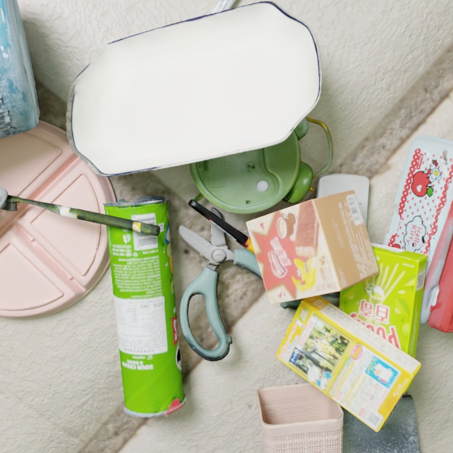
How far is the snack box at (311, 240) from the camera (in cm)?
60.9
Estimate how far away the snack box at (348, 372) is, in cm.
63.7
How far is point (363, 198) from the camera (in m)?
0.656
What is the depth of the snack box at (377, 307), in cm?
63.6
